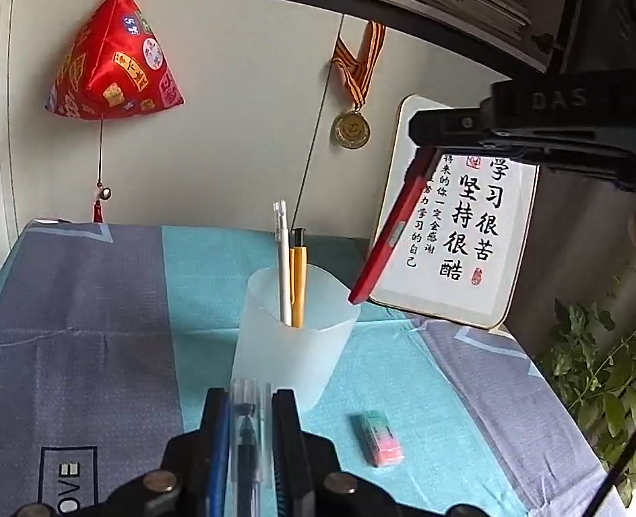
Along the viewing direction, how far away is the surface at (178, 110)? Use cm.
60.0 cm from the camera.
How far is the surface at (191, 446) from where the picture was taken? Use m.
Its depth is about 0.091 m.
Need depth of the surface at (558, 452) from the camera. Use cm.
I'd say 33.0 cm.
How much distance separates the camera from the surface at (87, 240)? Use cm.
Estimated at 41.2 cm.
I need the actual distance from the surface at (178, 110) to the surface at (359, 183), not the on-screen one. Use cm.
Roughly 35.4 cm.
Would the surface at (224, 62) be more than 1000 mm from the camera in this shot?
No
